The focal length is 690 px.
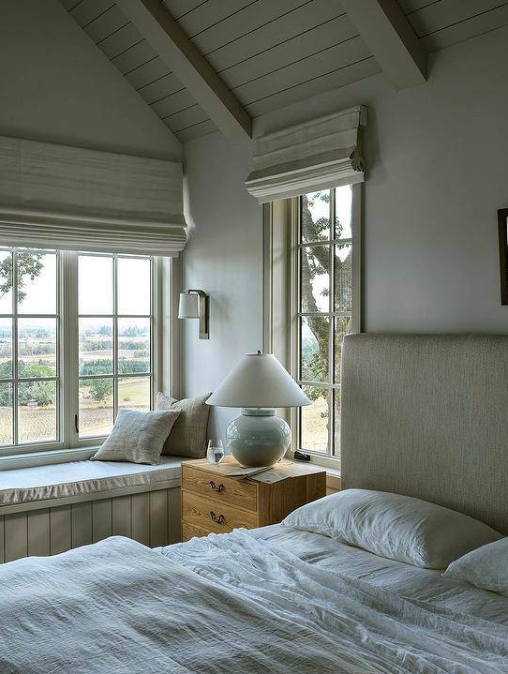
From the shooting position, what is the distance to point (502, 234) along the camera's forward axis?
8.56 ft

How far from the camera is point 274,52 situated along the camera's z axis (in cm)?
339

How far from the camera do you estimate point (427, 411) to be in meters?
2.78

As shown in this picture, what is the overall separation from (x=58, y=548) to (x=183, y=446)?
3.13 feet

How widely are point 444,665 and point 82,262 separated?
10.7 feet

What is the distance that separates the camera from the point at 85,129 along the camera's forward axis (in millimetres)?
4111

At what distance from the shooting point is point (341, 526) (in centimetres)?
256

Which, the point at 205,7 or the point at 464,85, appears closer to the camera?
the point at 464,85

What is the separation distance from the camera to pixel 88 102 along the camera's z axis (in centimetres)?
413

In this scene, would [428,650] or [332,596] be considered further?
[332,596]

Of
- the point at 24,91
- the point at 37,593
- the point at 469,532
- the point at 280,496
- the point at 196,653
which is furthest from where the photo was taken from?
the point at 24,91

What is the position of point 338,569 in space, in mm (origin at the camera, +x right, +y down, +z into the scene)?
(281, 770, 2288)

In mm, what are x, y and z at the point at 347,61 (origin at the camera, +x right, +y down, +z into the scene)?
(425, -1256, 3154)

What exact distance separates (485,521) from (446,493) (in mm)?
192

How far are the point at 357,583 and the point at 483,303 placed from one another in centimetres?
122

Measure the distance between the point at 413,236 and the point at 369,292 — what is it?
1.10 feet

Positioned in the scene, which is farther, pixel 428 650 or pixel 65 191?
pixel 65 191

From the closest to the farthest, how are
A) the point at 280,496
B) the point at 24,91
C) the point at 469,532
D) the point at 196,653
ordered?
1. the point at 196,653
2. the point at 469,532
3. the point at 280,496
4. the point at 24,91

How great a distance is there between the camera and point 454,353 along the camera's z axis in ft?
8.79

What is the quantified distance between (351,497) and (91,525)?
5.15 ft

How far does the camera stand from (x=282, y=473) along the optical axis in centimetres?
322

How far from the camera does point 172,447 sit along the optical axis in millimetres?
4178

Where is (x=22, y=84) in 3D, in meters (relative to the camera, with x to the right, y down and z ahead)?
(-1.30, -1.41, 3.89)
